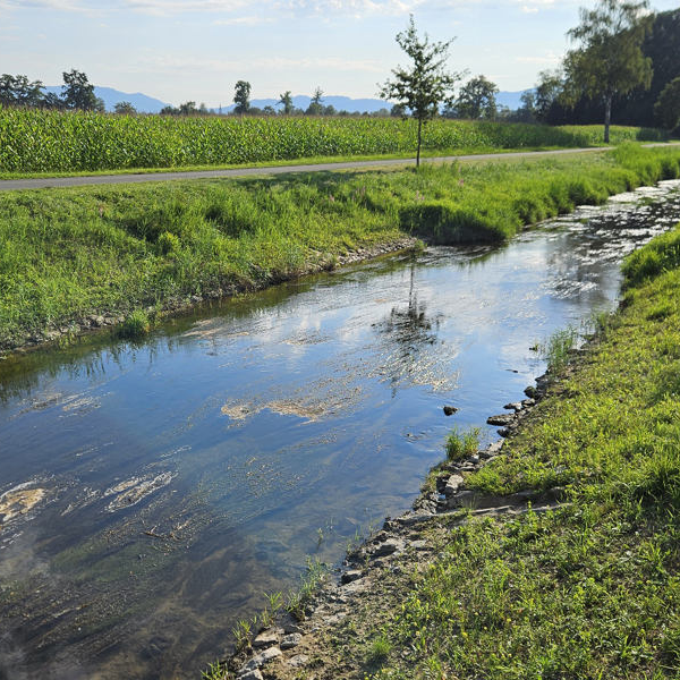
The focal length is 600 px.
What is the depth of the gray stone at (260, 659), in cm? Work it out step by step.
Opposite edges: (239, 671), (279, 648)
Actual size ≈ 30.4 cm
Size in pixels = √((279 − 239)² + (671 − 648)²) = 46 px
Distance from the camera = focal length × actual size / size in pixels = 600 × 30.4 / 46 = 396.5 cm
